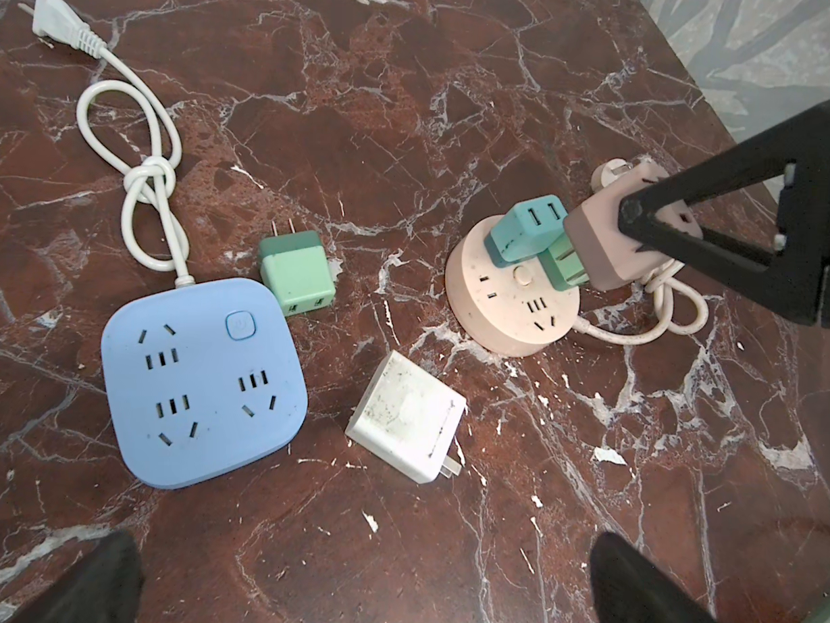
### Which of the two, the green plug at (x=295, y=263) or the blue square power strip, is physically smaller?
The green plug

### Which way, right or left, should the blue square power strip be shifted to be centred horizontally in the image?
Right

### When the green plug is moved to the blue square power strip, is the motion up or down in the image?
Down

